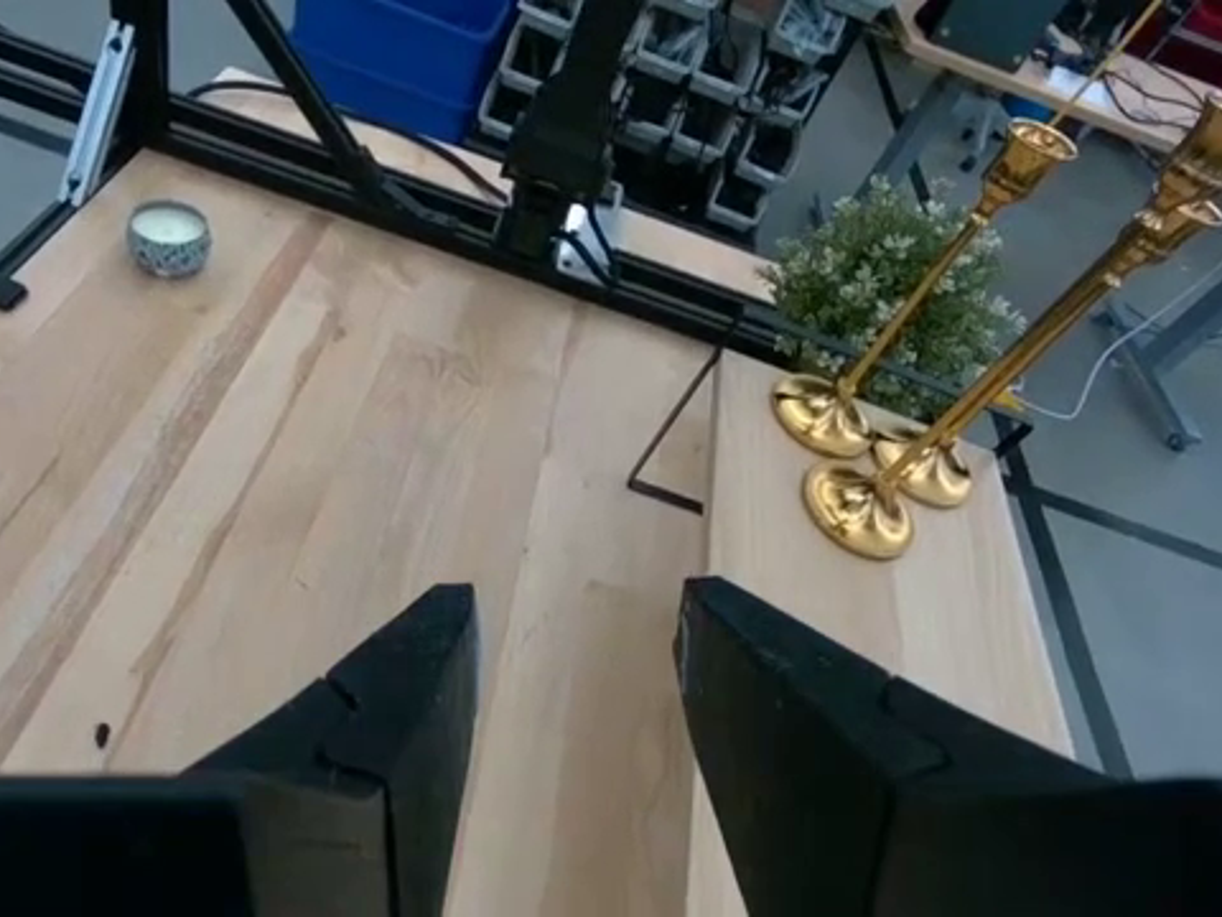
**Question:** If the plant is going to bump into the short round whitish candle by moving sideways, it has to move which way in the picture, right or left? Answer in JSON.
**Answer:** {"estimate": "left"}

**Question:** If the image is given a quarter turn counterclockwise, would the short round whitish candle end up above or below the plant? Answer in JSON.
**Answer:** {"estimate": "below"}

